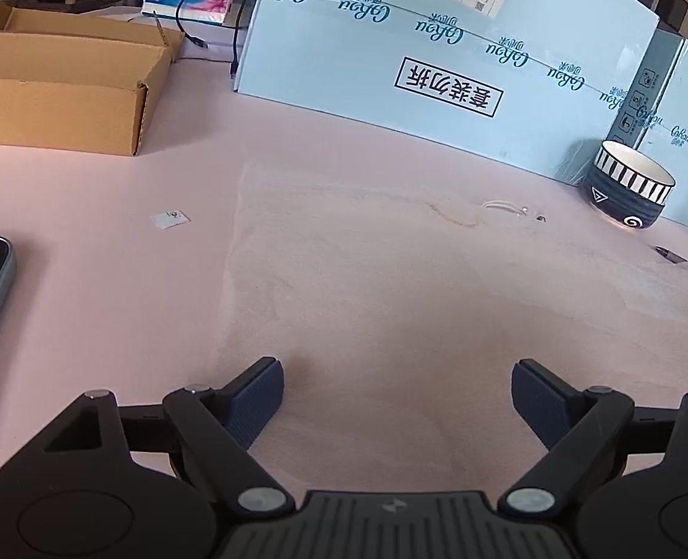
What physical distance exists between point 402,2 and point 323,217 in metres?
0.299

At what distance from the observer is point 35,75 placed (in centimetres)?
35.1

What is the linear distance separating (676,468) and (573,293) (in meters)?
0.279

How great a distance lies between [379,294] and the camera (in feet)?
0.795

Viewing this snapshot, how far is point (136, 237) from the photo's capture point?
221 mm

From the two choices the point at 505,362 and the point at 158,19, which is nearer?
the point at 505,362

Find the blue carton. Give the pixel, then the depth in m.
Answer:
[456, 67], 0.478 m

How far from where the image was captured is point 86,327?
0.539 feet

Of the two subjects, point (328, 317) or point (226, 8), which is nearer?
point (328, 317)

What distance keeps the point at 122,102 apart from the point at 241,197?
106 millimetres

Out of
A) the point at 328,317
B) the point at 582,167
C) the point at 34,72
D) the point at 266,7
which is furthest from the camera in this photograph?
the point at 582,167

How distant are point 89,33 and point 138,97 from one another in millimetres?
340

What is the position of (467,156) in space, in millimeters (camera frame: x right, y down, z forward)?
(147, -147, 522)

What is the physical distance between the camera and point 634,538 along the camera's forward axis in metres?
0.046

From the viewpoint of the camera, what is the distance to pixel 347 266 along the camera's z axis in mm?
256

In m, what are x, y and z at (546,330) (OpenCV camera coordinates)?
(0.122, 0.032, 0.258)

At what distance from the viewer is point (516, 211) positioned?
1.348ft

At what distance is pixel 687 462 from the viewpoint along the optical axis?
57mm
